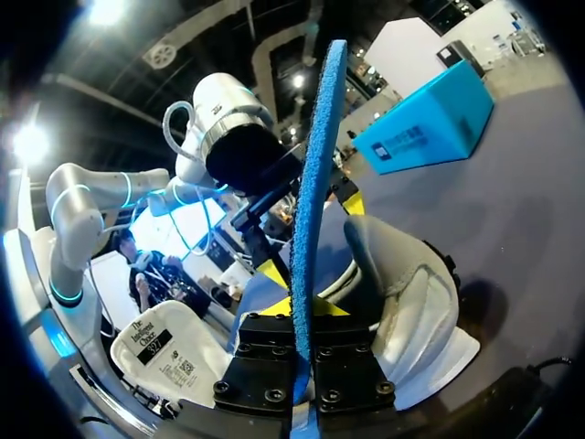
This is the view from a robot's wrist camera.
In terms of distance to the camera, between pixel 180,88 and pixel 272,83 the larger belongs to pixel 272,83.
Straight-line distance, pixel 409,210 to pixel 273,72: 6.9m.
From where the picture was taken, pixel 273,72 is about 4.9m away.
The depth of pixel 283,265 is 0.2m.
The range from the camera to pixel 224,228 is 4.5m.
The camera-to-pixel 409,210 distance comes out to 0.3m.
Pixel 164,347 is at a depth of 0.1m.
